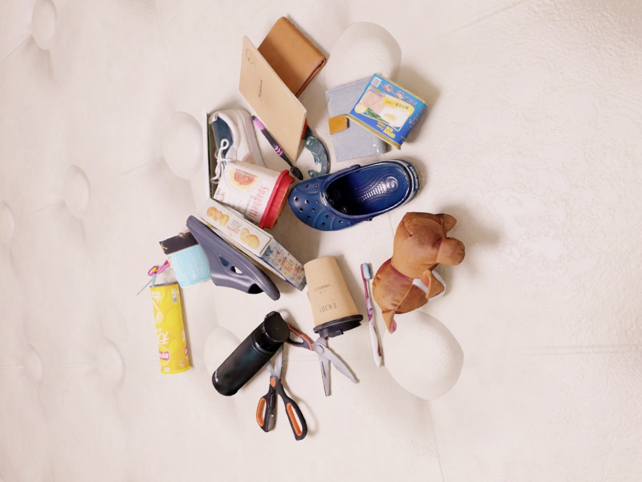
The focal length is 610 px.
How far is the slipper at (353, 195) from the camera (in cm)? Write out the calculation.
Opposite edges: (293, 214), (418, 176)
Real size across the line of sight ≈ 22.3 cm
Size in pixels = √((418 − 293)² + (214 − 176)²) = 131 px
Distance = focal length × real size / size in pixels = 610 × 22.3 / 131 = 103.8 cm
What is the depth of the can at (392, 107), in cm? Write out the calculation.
Opposite edges: (361, 93), (413, 127)
Real size across the line of sight ≈ 9.9 cm
Size in pixels = √((413 − 361)² + (127 − 93)²) = 62 px
Distance = focal length × real size / size in pixels = 610 × 9.9 / 62 = 97.4 cm
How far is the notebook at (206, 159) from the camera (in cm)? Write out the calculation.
Opposite edges: (204, 109), (207, 199)
Real size across the line of sight ≈ 18.8 cm
Size in pixels = √((207 − 204)² + (199 − 109)²) = 90 px
Distance = focal length × real size / size in pixels = 610 × 18.8 / 90 = 127.4 cm
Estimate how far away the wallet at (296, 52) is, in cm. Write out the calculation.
Opposite edges: (268, 33), (313, 78)
Real size across the line of sight ≈ 12.0 cm
Size in pixels = √((313 − 268)² + (78 − 33)²) = 64 px
Distance = focal length × real size / size in pixels = 610 × 12.0 / 64 = 114.4 cm
